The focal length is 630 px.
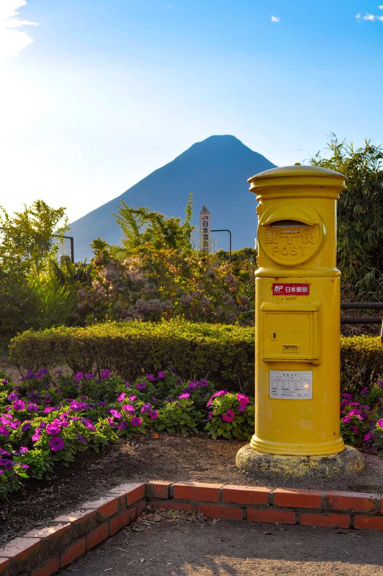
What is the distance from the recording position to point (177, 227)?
13023mm

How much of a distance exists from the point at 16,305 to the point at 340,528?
7284mm

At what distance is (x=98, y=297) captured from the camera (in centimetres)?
929

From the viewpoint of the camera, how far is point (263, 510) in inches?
147

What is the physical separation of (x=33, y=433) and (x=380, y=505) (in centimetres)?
221

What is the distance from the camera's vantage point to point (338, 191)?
4109 millimetres

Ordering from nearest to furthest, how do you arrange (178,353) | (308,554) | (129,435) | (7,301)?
(308,554), (129,435), (178,353), (7,301)

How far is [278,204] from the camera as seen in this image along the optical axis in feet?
13.1

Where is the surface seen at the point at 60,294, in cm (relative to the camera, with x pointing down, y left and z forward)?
(10, 218, 1038)

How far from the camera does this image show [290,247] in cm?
399

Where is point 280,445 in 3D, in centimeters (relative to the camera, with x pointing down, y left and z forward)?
(102, -58, 405)

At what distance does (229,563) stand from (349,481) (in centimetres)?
113

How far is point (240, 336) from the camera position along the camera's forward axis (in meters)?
5.62

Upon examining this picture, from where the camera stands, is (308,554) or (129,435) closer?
(308,554)

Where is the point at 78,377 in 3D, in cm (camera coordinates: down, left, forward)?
(82, 104, 574)

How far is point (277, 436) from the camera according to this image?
13.3 ft

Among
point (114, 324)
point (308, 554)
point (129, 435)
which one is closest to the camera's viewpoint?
point (308, 554)

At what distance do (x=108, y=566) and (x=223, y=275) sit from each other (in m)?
6.05

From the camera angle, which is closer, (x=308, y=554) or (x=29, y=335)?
(x=308, y=554)

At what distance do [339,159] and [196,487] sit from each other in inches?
311

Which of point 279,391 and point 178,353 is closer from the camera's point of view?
point 279,391

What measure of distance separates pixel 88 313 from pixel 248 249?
1368 cm

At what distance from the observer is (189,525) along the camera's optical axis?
3.67 m
